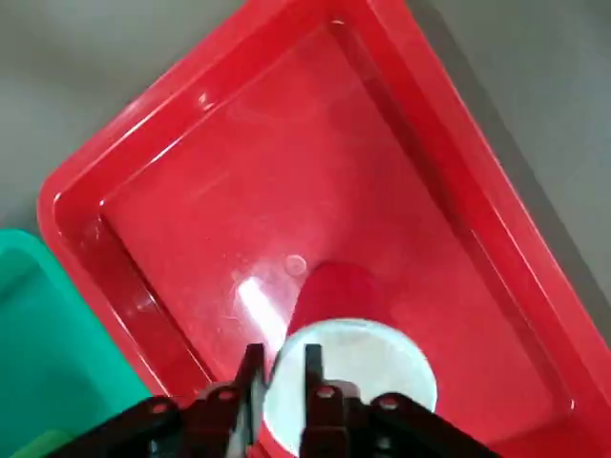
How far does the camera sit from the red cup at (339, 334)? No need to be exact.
The camera is 0.15 metres from the red cup at (339, 334).
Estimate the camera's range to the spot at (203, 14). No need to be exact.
Close to 0.23 metres.
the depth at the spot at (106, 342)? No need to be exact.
Depth: 0.26 metres.
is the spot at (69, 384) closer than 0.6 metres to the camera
Yes.
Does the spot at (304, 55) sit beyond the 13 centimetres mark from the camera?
Yes.
